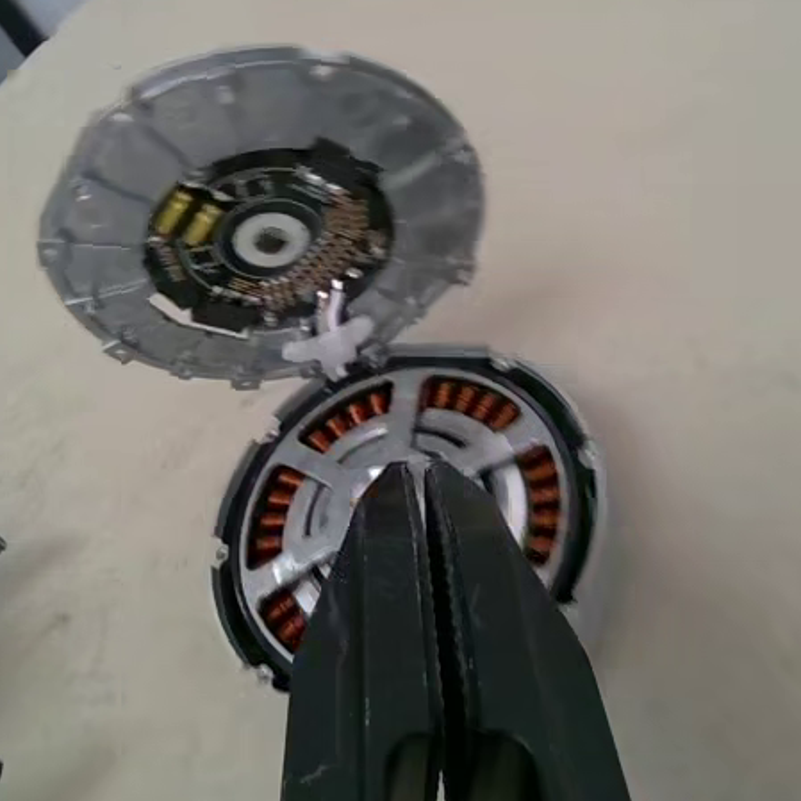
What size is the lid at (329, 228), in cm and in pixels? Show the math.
True span: about 8.7 cm
Endpoints: (58, 177), (476, 256)
Span in pixels = sqrt((476 - 58)^2 + (256 - 177)^2) = 425 px
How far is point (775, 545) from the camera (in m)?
0.141
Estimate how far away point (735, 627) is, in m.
0.135
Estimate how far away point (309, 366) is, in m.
0.169
